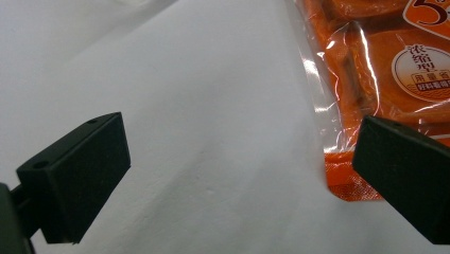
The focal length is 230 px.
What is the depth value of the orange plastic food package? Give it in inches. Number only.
4.8
